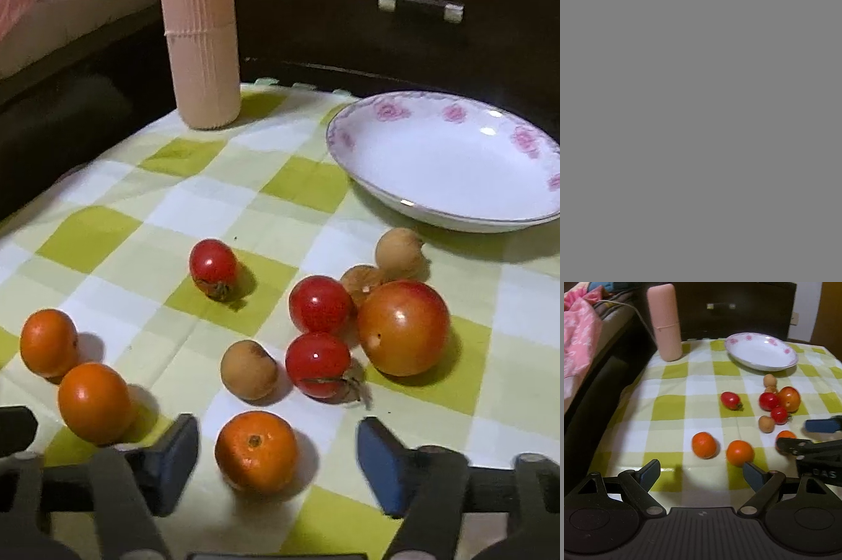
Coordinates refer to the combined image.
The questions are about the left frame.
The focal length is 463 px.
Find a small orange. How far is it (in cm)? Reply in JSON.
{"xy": [257, 451], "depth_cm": 16.5}
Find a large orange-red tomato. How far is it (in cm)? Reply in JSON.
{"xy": [403, 327], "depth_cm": 19.1}
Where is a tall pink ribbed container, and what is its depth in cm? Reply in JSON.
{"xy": [201, 22], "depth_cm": 30.7}
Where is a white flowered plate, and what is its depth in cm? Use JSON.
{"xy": [545, 199], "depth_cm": 27.7}
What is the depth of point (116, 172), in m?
0.339
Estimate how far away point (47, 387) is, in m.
0.207
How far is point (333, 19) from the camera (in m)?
0.446
